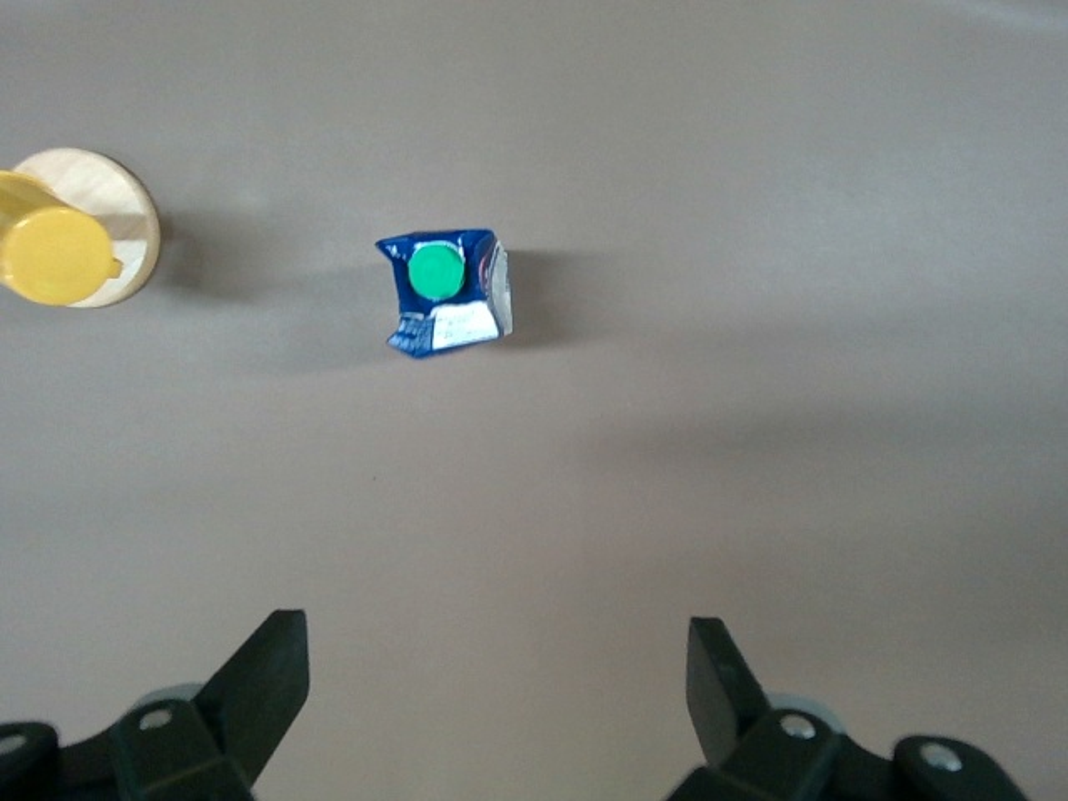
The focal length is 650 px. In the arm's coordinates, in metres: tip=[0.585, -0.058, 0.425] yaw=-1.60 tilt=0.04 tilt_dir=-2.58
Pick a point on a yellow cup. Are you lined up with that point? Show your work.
Yellow cup: at (54, 254)
Where the gripper would land: (517, 418)
Gap right in the picture ≈ -0.295 m
Gap up in the picture ≈ 0.136 m
Picture right, in the arm's axes = (cos(yaw), sin(yaw)) = (cos(-1.60), sin(-1.60)) = (-0.029, -1.000)
Picture up, in the arm's axes = (-sin(yaw), cos(yaw)) = (1.000, -0.029)
Move = gap right · picture right + gap up · picture up = -0.295 · (-0.029, -1.000) + 0.136 · (1.000, -0.029) = (0.145, 0.291) m
Target = tip + move = (0.585, -0.058) + (0.145, 0.291) = (0.730, 0.233) m
Length of the move = √(0.145² + 0.291²) = 0.325 m
Lined up (within 0.02 m)? 0.325 ≥ 0.02, so no
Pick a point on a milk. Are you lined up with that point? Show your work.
Milk: at (443, 292)
Where the gripper would land: (517, 418)
Gap right in the picture ≈ -0.038 m
Gap up in the picture ≈ 0.103 m
Picture right, in the arm's axes = (cos(yaw), sin(yaw)) = (cos(-1.60), sin(-1.60)) = (-0.029, -1.000)
Picture up, in the arm's axes = (-sin(yaw), cos(yaw)) = (1.000, -0.029)
Move = gap right · picture right + gap up · picture up = -0.038 · (-0.029, -1.000) + 0.103 · (1.000, -0.029) = (0.104, 0.035) m
Target = tip + move = (0.585, -0.058) + (0.104, 0.035) = (0.689, -0.023) m
Length of the move = √(0.104² + 0.035²) = 0.110 m
Lined up (within 0.02 m)? 0.110 ≥ 0.02, so no
